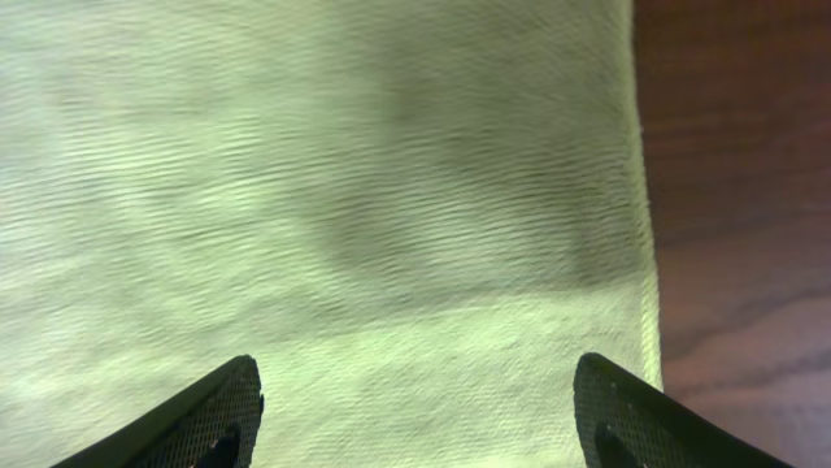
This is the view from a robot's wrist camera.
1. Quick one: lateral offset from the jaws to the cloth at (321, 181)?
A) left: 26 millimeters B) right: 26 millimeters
A)
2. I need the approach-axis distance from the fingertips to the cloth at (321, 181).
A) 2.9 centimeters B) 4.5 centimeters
B)
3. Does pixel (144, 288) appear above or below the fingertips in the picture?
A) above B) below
A)
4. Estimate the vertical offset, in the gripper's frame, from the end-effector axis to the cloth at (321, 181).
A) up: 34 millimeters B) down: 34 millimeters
A)
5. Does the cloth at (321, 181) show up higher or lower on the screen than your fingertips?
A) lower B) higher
B)
